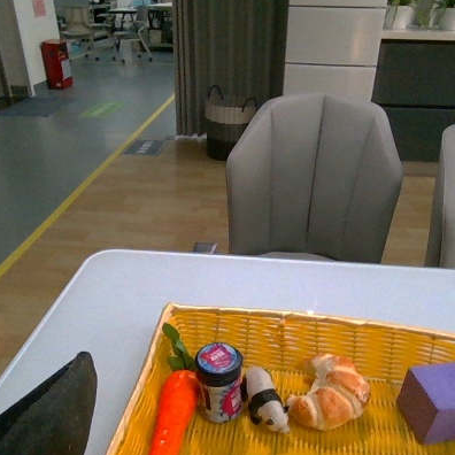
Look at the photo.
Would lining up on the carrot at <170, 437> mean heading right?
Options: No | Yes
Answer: No
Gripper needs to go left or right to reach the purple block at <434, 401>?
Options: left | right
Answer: right
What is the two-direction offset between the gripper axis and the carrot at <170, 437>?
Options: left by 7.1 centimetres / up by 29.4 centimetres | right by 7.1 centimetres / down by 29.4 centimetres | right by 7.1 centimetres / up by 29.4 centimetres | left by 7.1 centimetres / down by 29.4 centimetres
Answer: left by 7.1 centimetres / down by 29.4 centimetres
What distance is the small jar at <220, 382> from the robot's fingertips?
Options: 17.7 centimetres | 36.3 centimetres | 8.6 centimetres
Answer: 36.3 centimetres
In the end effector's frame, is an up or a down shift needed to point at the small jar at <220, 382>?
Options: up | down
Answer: down
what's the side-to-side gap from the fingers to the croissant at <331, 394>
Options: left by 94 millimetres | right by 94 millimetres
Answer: right by 94 millimetres
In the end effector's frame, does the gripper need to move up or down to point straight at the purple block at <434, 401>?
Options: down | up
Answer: down
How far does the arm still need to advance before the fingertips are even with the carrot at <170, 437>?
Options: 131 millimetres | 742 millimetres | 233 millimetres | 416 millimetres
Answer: 233 millimetres
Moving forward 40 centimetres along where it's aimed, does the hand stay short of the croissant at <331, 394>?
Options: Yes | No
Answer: No
